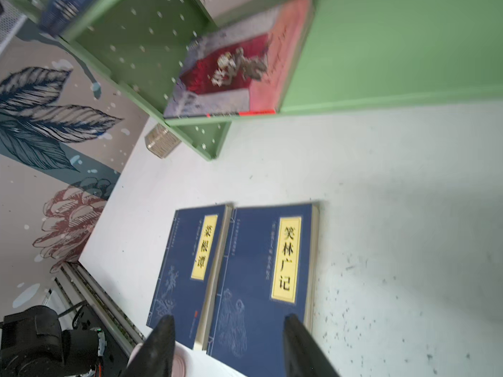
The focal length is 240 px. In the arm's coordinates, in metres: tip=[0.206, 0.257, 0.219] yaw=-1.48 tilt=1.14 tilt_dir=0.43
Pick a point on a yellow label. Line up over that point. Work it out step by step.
Yellow label: at (283, 293)
Spot straight below the gripper: (349, 338)
Offset right in the image ~ -0.055 m
Offset up in the image ~ 0.043 m
Image right, in the arm's axes = (cos(yaw), sin(yaw)) = (cos(-1.48), sin(-1.48)) = (0.091, -0.996)
Image up, in the arm's axes = (-sin(yaw), cos(yaw)) = (0.996, 0.091)
Move = offset right * image right + offset up * image up = -0.055 * (0.091, -0.996) + 0.043 * (0.996, 0.091) = (0.038, 0.059) m
New position = tip + move = (0.206, 0.257) + (0.038, 0.059) = (0.244, 0.316) m
Length of the move = sqrt(0.038**2 + 0.059**2) = 0.070 m
Lined up before moving (within 0.02 m)? 0.070 >= 0.02, so no
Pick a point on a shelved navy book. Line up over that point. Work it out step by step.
Shelved navy book: at (269, 260)
Spot straight below the gripper: (349, 338)
Offset right in the image ~ -0.071 m
Offset up in the image ~ 0.082 m
Image right, in the arm's axes = (cos(yaw), sin(yaw)) = (cos(-1.48), sin(-1.48)) = (0.091, -0.996)
Image up, in the arm's axes = (-sin(yaw), cos(yaw)) = (0.996, 0.091)
Move = offset right * image right + offset up * image up = -0.071 * (0.091, -0.996) + 0.082 * (0.996, 0.091) = (0.075, 0.078) m
New position = tip + move = (0.206, 0.257) + (0.075, 0.078) = (0.281, 0.335) m
Length of the move = sqrt(0.075**2 + 0.078**2) = 0.108 m
Lined up before moving (within 0.02 m)? 0.108 >= 0.02, so no
